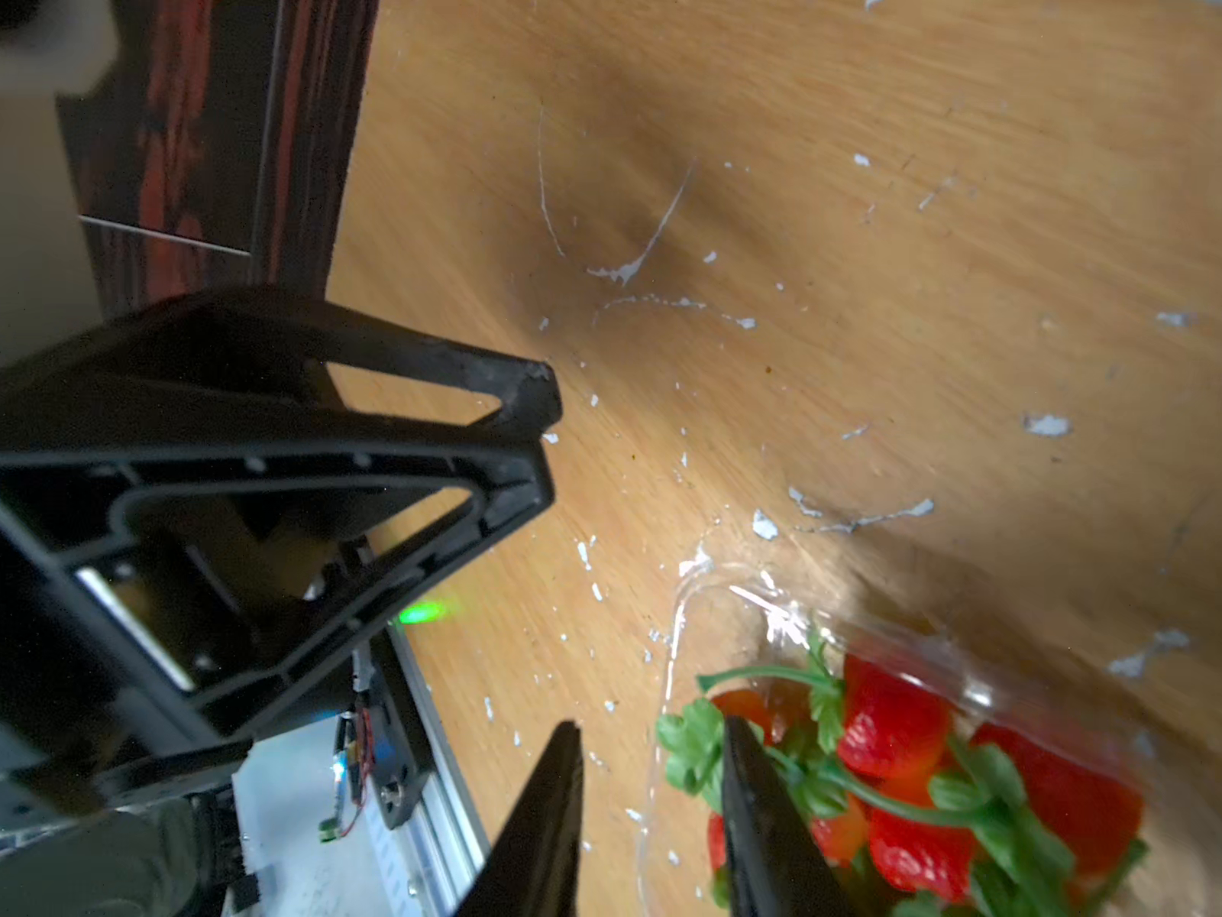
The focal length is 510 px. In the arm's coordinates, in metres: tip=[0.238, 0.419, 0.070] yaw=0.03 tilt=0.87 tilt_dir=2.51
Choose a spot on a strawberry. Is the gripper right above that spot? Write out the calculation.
Strawberry: at (1089, 810)
Spot straight below the gripper: (783, 664)
Gap right in the picture ≈ 0.062 m
Gap up in the picture ≈ -0.007 m
Picture right, in the arm's axes = (cos(yaw), sin(yaw)) = (cos(0.03), sin(0.03)) = (1.000, 0.030)
Picture up, in the arm's axes = (-sin(yaw), cos(yaw)) = (-0.030, 1.000)
Move = gap right × picture right + gap up × picture up = 0.062 × (1.000, 0.030) + (-0.007) × (-0.030, 1.000) = (0.062, -0.005) m
Goal = tip + move = (0.238, 0.419) + (0.062, -0.005) = (0.300, 0.414) m
Distance to move = √(0.062² + (-0.005)²) = 0.062 m
Lined up (within 0.02 m)? 0.062 ≥ 0.02, so no
